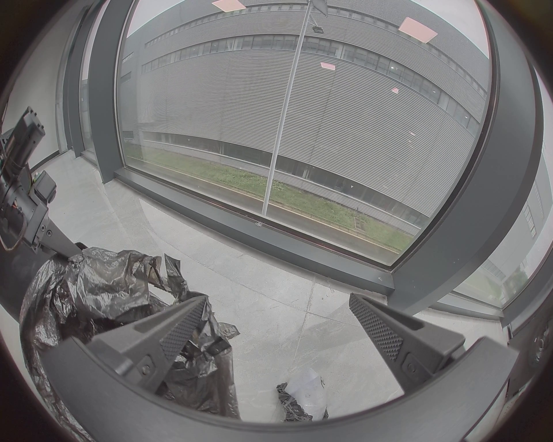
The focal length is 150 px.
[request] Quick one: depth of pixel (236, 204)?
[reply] 20 inches
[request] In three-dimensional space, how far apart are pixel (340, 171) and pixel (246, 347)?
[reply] 18 inches
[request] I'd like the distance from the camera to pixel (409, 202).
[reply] 12 inches
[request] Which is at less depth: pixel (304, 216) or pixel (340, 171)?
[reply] Pixel (340, 171)
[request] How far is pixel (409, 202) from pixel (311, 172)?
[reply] 11 inches
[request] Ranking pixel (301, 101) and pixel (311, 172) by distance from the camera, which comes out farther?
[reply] Pixel (311, 172)
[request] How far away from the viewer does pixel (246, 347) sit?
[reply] 10 inches
